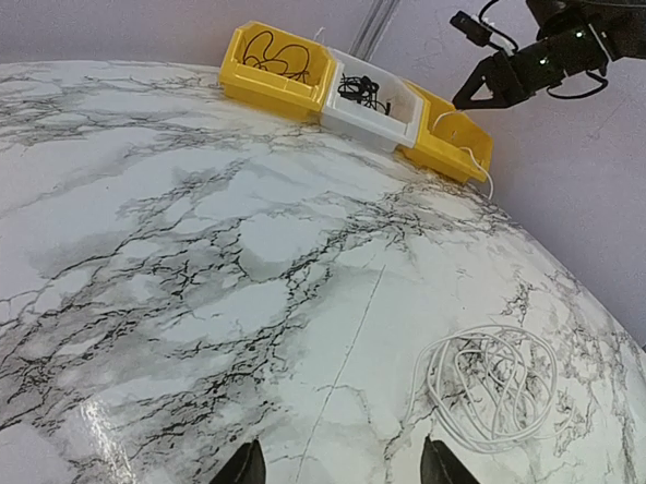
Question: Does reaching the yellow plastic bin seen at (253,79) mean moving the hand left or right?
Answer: left

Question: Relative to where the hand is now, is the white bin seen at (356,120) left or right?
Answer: right

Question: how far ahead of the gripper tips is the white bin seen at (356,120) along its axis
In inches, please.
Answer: 14.5

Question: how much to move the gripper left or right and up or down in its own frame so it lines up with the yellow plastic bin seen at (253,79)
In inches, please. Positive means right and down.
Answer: (-3.7, -5.0)

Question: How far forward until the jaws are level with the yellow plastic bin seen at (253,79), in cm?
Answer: 34.5

